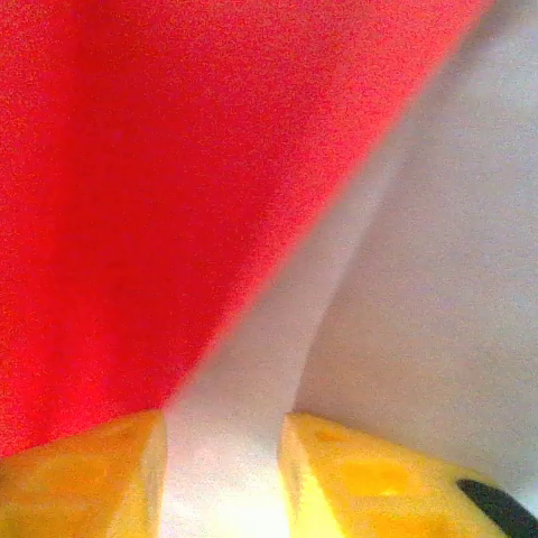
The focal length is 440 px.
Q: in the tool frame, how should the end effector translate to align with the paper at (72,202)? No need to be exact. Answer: 0.04 m to the left and 0.04 m up
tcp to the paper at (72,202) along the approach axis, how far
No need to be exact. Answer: approximately 0.04 m
